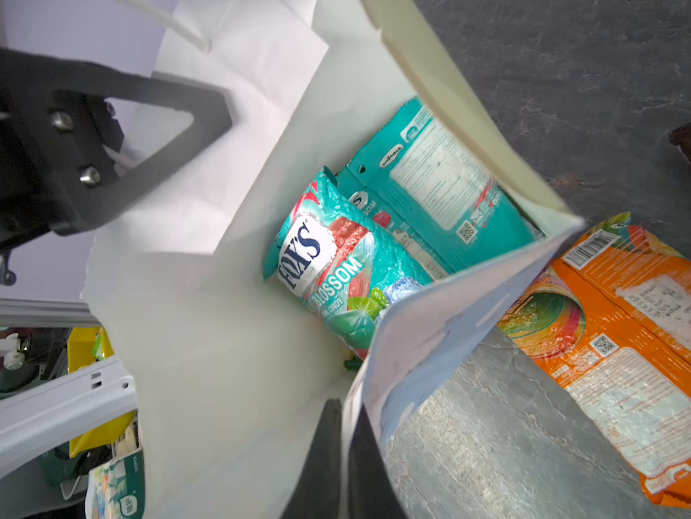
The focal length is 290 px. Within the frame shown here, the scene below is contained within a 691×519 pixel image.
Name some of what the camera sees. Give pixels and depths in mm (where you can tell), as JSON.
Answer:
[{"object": "paper bag", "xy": [200, 323]}, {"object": "orange pouch", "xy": [640, 360], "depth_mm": 202}]

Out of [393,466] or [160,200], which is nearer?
[160,200]

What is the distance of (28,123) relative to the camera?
4.09 inches

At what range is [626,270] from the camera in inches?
8.49

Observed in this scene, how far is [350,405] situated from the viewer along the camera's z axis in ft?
0.273

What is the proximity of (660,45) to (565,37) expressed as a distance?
0.240 ft

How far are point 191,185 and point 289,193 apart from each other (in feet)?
0.182

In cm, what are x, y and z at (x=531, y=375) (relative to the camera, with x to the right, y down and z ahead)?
(16.4, 9.4, 26.2)

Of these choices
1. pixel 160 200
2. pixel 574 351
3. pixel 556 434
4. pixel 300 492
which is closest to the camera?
pixel 300 492

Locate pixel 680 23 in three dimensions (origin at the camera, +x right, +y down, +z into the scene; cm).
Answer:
(27.9, -18.3, 24.2)

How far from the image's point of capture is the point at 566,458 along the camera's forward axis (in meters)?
0.241

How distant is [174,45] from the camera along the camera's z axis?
0.396 ft

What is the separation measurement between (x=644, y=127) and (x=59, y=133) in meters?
0.391

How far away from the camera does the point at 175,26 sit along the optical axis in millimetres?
115

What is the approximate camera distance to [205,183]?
0.149 metres

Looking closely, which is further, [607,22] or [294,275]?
[607,22]

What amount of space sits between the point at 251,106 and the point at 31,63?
0.079m

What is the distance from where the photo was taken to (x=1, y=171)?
102 millimetres
